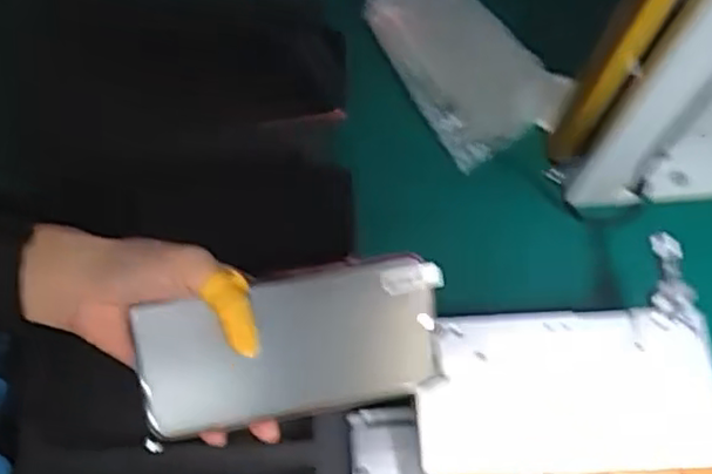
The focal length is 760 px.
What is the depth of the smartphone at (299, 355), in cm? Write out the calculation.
Edge pixels: (136, 373), (435, 317)
Real span parallel to the image plane ≈ 16.4 cm
Span in pixels = √((435 - 136)² + (373 - 317)²) = 304 px
Distance = focal length · real span / span in pixels = 760 · 16.4 / 304 = 41.0 cm
